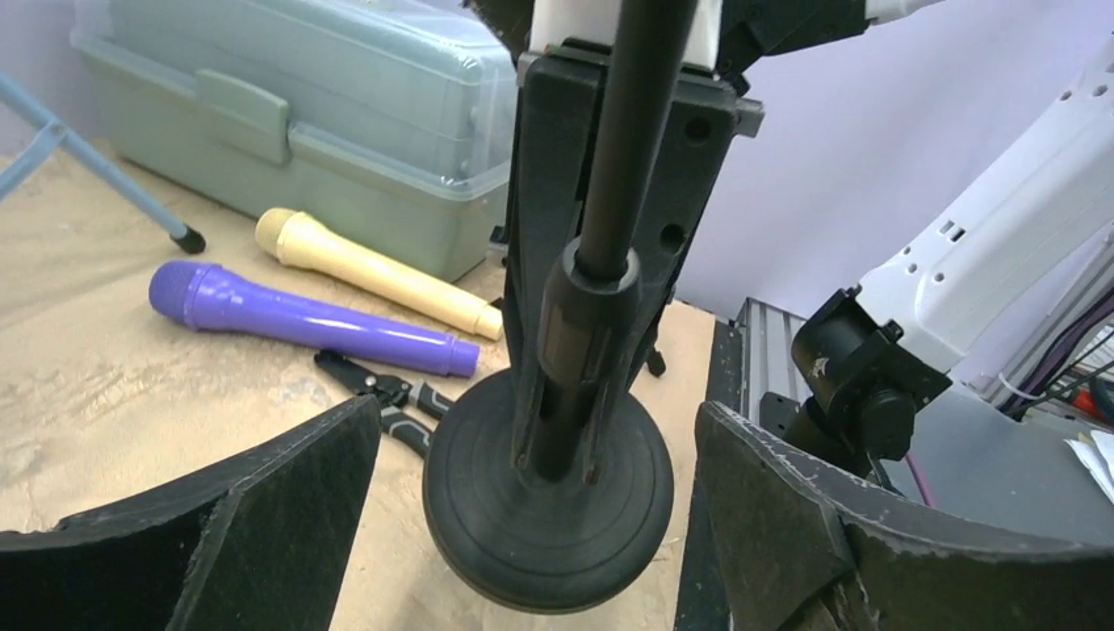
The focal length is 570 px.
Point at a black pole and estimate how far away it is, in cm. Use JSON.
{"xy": [660, 25], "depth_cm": 8.4}
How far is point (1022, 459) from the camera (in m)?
0.551
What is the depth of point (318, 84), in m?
0.464
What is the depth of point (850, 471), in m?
0.396
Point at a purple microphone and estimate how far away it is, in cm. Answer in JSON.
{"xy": [199, 295], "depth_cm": 39.1}
